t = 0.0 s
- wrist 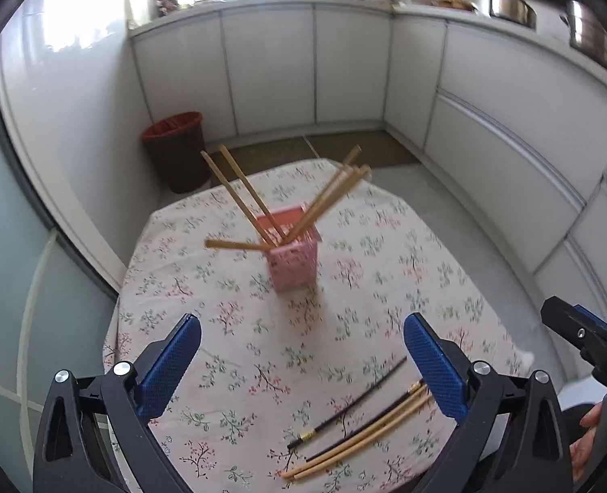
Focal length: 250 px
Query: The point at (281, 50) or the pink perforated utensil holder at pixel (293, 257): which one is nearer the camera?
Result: Pretty sure it's the pink perforated utensil holder at pixel (293, 257).
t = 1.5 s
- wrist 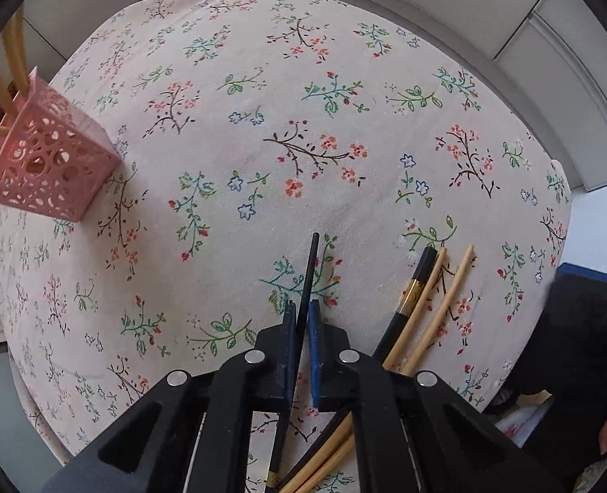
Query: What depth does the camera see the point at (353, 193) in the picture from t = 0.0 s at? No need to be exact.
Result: Close to 522 millimeters.
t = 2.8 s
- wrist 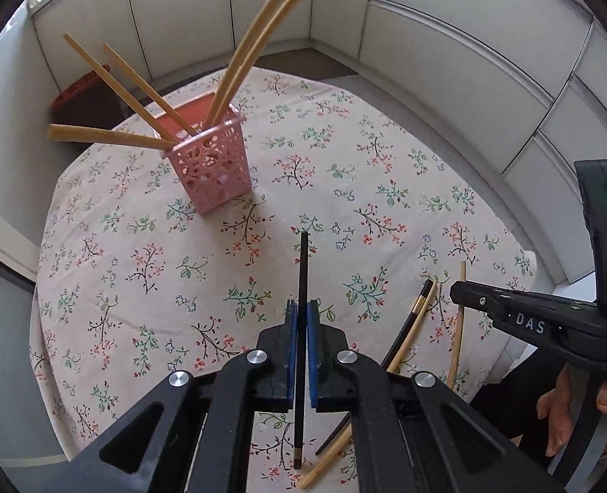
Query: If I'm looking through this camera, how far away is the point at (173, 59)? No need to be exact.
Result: Close to 740 millimeters.
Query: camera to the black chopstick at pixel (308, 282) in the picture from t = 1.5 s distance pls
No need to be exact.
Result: The black chopstick at pixel (308, 282) in the picture from t = 1.5 s sits about 129 millimeters away.
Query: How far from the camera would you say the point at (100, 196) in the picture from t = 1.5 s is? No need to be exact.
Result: 143 millimeters, roughly.
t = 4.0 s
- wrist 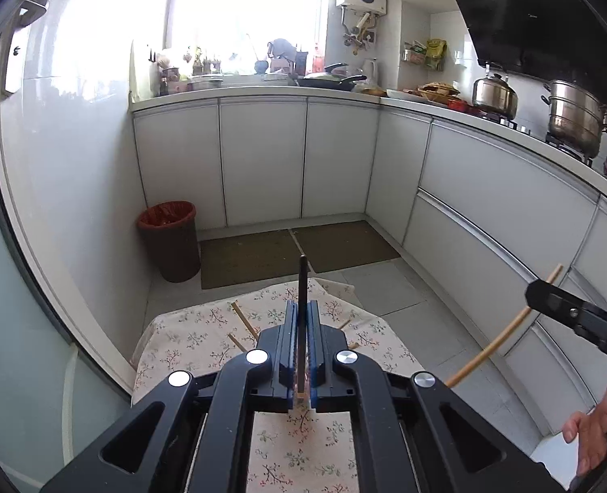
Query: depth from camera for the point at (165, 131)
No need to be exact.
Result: Approximately 885 millimeters.
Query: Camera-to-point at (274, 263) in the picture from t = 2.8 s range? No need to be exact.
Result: Depth: 237 millimeters.
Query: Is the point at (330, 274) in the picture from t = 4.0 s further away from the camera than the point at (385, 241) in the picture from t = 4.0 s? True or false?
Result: false
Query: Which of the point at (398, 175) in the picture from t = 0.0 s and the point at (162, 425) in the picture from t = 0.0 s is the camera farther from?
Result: The point at (398, 175) in the picture from t = 0.0 s.
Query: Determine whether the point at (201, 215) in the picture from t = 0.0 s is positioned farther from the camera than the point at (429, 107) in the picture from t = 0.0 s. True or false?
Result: false
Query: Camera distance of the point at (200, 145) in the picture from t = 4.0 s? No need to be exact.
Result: That's 978 millimeters.
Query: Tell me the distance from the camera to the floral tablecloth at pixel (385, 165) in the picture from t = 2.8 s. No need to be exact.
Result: That's 301 millimeters.
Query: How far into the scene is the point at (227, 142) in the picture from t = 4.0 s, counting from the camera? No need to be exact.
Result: The point at (227, 142) in the picture from t = 4.0 s sits about 1014 millimeters away.
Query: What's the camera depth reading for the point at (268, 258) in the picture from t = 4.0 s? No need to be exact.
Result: 1197 millimeters.
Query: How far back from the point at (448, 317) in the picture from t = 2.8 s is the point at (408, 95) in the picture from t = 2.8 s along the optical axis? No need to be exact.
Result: It's 548 millimeters farther away.
